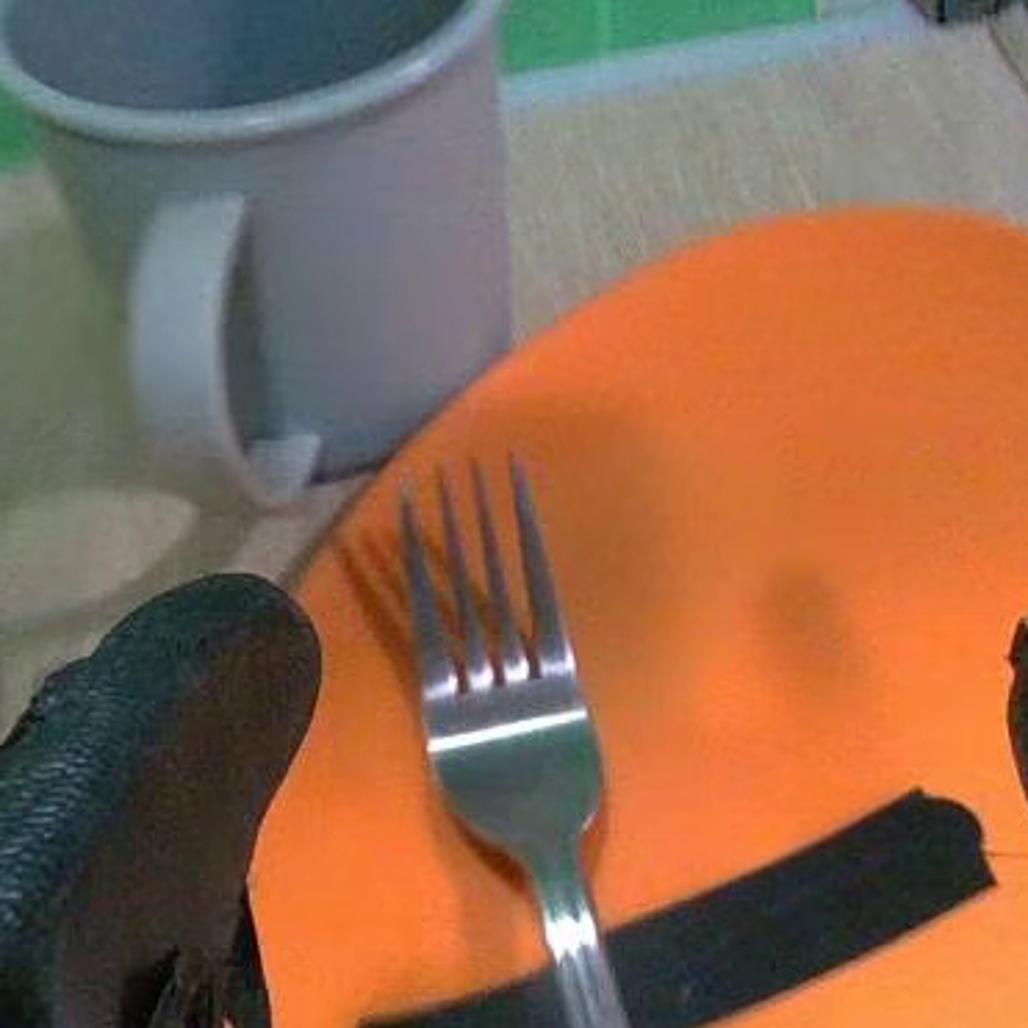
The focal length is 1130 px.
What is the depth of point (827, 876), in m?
0.169
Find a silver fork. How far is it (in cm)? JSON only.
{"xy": [508, 719], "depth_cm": 17.7}
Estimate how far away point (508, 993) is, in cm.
15.6
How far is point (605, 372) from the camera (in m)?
0.222
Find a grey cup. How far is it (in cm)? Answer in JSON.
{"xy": [256, 62], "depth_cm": 20.8}
